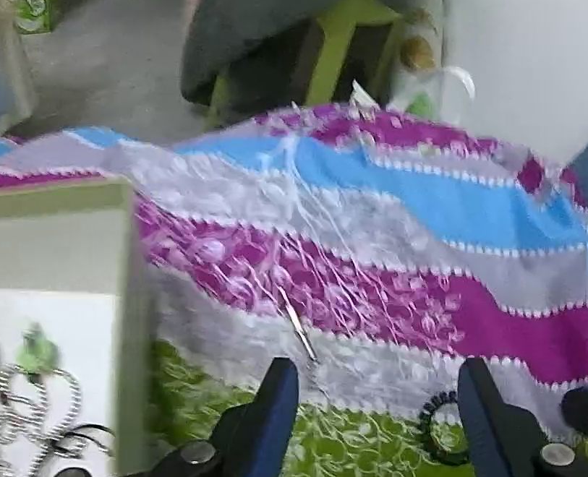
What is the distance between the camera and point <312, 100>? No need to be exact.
74cm.
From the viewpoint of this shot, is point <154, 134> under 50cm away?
Nope.
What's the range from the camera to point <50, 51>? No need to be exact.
106cm.
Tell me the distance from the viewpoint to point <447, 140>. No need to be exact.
40cm.
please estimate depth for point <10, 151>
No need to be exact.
31cm.
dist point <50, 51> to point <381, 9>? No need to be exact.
96cm.
